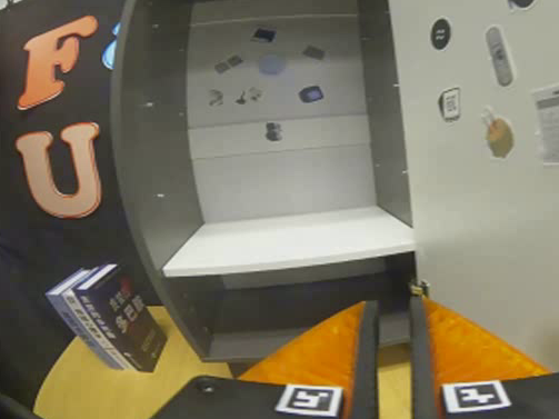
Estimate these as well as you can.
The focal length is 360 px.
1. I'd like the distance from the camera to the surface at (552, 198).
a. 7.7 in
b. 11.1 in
a.
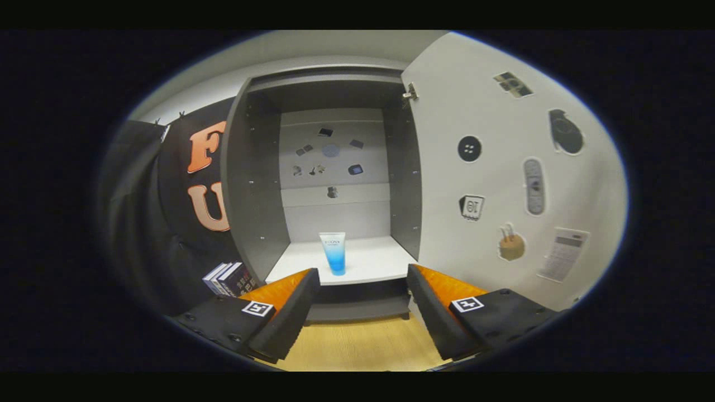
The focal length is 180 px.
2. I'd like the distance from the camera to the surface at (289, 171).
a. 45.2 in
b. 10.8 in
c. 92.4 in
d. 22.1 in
d.
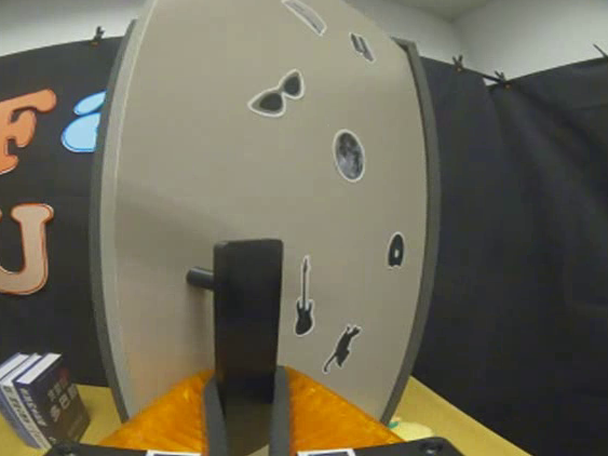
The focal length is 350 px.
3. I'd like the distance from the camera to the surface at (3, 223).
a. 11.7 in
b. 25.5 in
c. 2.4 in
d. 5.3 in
b.
